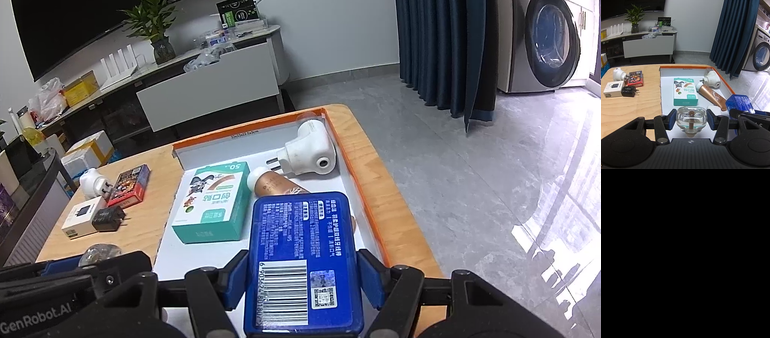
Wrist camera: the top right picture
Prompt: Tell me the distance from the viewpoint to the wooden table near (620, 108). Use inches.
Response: 9.8 inches

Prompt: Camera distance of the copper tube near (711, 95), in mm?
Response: 308 millimetres

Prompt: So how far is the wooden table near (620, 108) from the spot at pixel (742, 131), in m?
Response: 0.313 metres

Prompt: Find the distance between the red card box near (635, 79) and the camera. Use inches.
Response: 13.3 inches

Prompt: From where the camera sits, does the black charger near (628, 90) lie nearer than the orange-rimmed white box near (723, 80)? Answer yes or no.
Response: yes

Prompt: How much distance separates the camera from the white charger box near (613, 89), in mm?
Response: 270 millimetres

